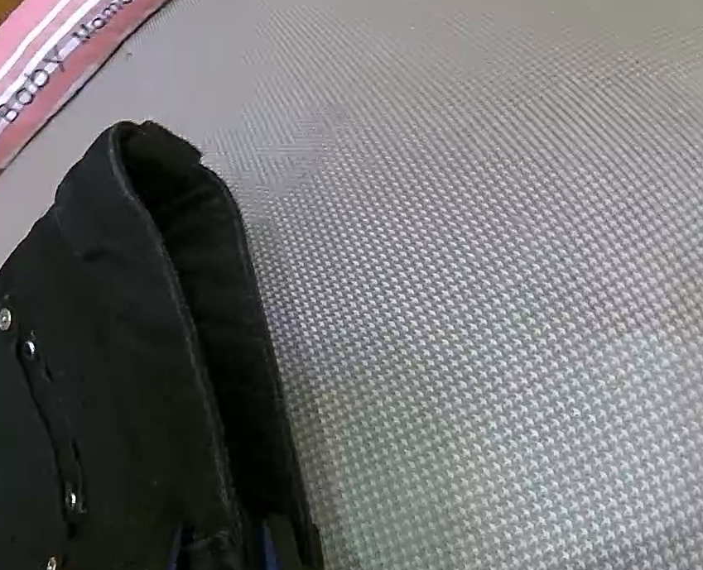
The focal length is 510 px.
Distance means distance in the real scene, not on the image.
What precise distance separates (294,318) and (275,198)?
0.197ft

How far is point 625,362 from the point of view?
0.119 metres

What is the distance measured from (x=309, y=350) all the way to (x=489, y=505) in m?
0.077

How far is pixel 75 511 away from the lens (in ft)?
0.449

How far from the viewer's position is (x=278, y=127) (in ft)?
0.761

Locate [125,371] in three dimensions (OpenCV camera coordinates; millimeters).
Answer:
(-66, 24, 138)

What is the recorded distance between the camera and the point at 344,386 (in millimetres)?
154

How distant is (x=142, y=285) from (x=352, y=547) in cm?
9.6

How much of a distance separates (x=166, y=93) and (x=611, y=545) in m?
0.339

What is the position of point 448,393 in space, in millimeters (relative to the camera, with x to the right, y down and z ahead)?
(27, 29, 138)

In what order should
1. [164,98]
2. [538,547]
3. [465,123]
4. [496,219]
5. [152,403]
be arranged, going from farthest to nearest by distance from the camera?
[164,98] > [465,123] > [496,219] > [152,403] > [538,547]

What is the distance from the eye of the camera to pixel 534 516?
0.112 metres

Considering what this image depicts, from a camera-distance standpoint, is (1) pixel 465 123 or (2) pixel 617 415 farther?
(1) pixel 465 123

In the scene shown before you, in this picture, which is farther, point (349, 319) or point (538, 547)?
point (349, 319)

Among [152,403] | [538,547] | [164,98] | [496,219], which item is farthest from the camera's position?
[164,98]

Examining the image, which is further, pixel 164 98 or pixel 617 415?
pixel 164 98

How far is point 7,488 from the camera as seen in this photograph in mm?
159

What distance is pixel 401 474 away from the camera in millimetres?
133

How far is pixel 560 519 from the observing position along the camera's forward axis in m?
0.109

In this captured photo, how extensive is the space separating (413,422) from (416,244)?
0.058 m

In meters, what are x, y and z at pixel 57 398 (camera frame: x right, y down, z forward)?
(-0.101, 0.037, 0.153)

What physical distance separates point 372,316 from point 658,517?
0.103 m

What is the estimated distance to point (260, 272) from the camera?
0.638ft
